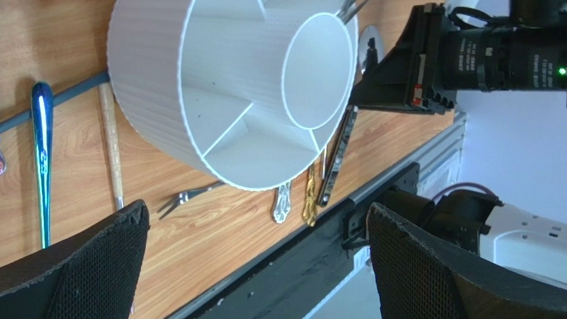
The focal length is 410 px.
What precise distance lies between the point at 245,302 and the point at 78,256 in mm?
363

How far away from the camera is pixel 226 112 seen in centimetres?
23.1

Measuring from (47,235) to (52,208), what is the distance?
0.065 feet

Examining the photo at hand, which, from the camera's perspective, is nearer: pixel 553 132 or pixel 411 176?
pixel 411 176

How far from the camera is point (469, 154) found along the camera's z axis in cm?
83.4

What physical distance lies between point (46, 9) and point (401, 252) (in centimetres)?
22.2

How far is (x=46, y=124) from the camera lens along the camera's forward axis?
0.724 ft

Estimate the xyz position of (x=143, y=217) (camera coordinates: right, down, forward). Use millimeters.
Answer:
(-48, 20, 139)

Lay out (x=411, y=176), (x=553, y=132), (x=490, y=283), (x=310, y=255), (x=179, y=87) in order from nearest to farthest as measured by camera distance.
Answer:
(x=490, y=283)
(x=179, y=87)
(x=310, y=255)
(x=411, y=176)
(x=553, y=132)

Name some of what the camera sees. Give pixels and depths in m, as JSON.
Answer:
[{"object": "blue iridescent utensil", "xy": [42, 155], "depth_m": 0.224}]

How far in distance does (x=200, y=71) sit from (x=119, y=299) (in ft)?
0.524

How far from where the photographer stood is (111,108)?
258mm

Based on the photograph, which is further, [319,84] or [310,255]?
[310,255]

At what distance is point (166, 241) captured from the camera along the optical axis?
330 millimetres

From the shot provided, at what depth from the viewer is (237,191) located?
37.8 cm

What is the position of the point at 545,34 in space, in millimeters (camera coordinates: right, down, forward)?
(207, -99, 337)

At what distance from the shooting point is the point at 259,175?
0.260 metres

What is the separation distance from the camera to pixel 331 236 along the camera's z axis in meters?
0.528
